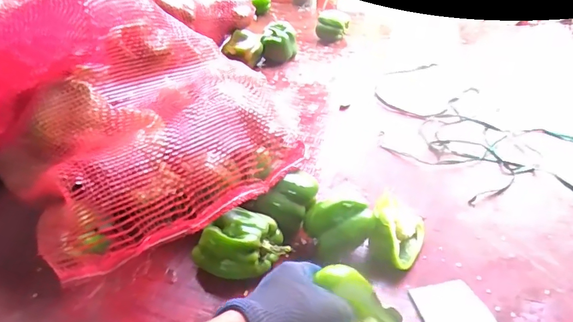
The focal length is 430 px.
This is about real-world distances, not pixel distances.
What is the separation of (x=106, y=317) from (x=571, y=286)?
0.557m

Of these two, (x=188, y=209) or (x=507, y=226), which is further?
(x=507, y=226)

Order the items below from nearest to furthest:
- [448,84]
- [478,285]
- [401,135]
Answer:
[478,285] → [401,135] → [448,84]

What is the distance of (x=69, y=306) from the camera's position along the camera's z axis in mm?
528

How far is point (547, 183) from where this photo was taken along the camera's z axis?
0.657 meters

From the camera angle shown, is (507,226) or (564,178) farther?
(564,178)

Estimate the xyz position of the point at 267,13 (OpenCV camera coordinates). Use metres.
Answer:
(-0.056, -0.425, 1.249)

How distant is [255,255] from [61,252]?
22.1cm

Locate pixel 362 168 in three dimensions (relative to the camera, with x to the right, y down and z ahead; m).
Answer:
(0.125, 0.012, 0.711)

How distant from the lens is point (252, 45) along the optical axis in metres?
0.965

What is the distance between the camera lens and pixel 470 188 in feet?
2.152

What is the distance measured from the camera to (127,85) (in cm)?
57.7

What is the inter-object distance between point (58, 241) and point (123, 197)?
122 mm

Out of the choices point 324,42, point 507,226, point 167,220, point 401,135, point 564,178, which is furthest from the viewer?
point 324,42

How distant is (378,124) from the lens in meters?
0.801

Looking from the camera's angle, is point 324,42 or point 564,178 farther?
point 324,42

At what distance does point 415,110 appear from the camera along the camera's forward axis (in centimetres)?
82.6

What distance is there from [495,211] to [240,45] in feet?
2.015

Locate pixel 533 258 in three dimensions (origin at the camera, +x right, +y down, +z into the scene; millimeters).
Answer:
(317, 126, 556)

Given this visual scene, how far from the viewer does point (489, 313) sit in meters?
0.501

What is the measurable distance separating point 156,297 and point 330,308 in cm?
26.2

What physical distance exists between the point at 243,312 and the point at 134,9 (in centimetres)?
45.1

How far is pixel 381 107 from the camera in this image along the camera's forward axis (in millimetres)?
849
